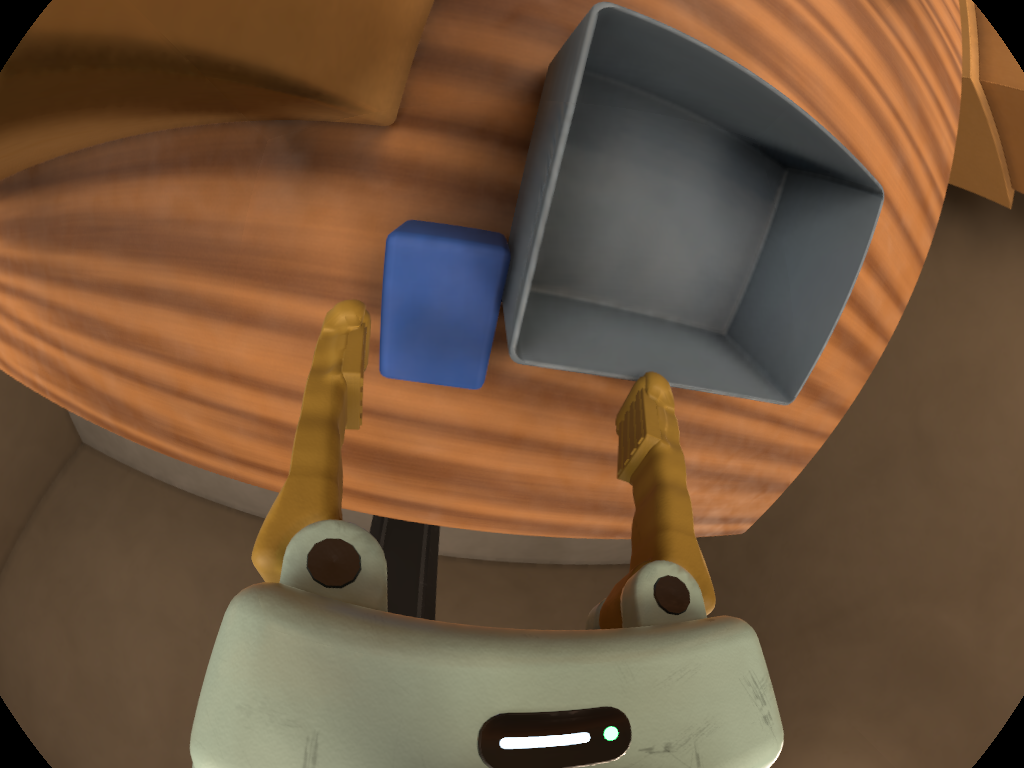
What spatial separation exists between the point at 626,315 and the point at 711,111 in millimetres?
125

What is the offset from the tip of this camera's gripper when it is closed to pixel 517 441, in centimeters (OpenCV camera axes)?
(0.7, 4.8, 12.6)

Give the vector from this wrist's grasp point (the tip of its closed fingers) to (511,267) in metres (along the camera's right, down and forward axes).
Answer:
(0.003, -0.044, 0.015)

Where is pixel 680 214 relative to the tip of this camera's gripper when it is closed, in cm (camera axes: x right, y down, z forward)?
(9.7, -8.8, 3.6)

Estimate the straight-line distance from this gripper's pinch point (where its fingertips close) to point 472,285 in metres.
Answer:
0.041

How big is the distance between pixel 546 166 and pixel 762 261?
0.169 meters

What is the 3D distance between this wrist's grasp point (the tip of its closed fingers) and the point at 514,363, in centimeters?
8.9

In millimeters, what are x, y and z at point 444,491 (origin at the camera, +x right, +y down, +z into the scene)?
(-56, 89, 288)

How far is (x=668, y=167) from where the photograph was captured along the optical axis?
0.513 feet

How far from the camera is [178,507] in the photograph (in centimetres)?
125.4

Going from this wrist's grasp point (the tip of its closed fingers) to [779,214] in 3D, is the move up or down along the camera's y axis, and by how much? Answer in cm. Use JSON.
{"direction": "up", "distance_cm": 9.9}

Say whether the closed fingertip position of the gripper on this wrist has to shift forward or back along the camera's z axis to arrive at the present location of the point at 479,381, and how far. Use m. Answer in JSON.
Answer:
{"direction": "forward", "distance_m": 0.044}

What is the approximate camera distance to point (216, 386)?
0.701 ft

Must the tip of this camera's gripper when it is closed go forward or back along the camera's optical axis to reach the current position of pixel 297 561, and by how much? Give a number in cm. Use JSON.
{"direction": "back", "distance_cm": 8.9}

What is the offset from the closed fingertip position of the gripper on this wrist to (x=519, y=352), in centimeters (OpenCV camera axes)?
(0.6, -0.5, -0.2)

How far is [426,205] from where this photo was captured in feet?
0.546

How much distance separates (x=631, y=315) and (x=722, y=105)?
12.8cm

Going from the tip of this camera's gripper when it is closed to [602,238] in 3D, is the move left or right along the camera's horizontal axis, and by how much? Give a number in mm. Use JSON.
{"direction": "right", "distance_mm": 52}

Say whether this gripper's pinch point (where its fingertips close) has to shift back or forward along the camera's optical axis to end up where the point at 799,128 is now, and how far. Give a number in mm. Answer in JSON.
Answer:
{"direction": "back", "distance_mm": 47}

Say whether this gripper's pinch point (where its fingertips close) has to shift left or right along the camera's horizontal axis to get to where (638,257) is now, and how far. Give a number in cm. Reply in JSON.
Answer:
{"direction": "right", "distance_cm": 7.4}
